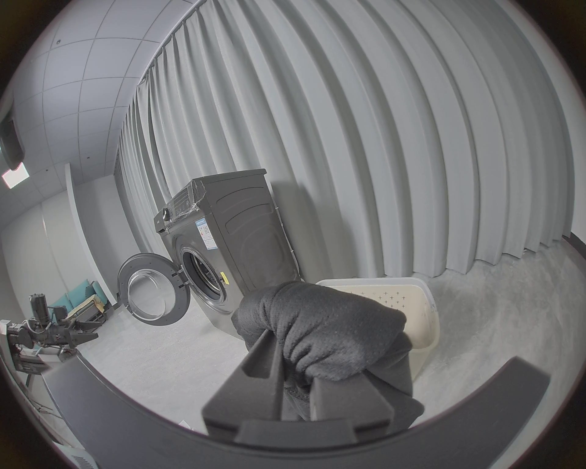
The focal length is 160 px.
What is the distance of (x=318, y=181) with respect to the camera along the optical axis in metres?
0.83

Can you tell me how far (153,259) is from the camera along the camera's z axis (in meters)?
0.68

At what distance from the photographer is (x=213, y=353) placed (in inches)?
29.41

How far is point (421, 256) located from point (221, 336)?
4.355 ft

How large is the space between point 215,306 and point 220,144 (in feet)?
3.53

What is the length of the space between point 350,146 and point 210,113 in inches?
41.22

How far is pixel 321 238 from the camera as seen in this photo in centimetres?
94.2

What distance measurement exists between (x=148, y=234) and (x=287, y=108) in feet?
8.61

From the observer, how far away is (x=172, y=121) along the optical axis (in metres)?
1.04

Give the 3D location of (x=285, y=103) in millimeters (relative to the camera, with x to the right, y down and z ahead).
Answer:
(-45, -684, 691)

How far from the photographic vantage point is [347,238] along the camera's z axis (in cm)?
95.3

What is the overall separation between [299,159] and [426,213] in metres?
0.72

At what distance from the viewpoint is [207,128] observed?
94.1 cm

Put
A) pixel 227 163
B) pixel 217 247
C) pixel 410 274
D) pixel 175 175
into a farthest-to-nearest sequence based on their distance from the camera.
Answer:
pixel 175 175 → pixel 227 163 → pixel 410 274 → pixel 217 247

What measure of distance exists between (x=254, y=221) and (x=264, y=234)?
82mm

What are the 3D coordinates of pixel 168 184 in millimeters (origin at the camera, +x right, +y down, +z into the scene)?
(-1315, -520, 1346)

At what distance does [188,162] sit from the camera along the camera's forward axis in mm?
1158

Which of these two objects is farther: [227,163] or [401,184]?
[227,163]

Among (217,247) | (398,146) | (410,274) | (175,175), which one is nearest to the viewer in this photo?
(217,247)

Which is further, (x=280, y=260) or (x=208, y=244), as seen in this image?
(x=280, y=260)

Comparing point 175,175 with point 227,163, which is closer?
point 227,163

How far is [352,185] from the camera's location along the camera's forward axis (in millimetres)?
752

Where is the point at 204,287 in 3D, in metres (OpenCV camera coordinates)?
(-0.507, 0.304, 0.806)
